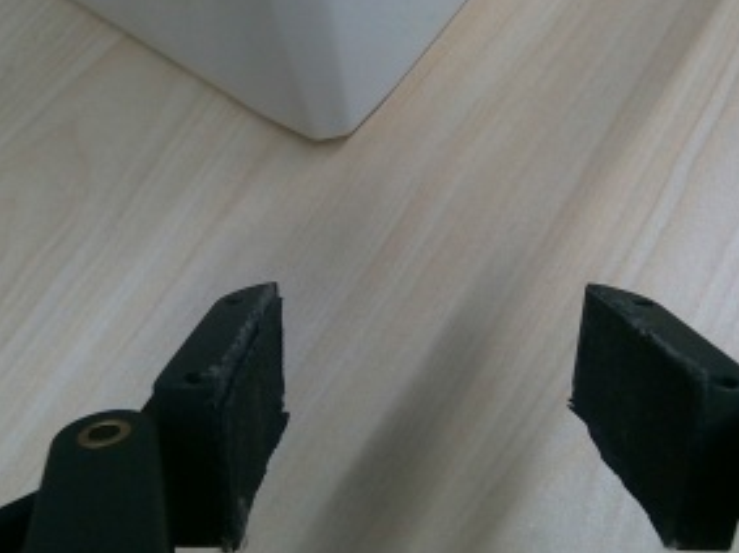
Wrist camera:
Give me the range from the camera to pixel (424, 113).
0.177 meters

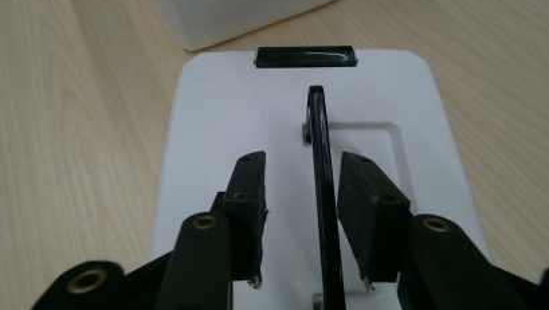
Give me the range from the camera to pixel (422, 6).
0.264 meters

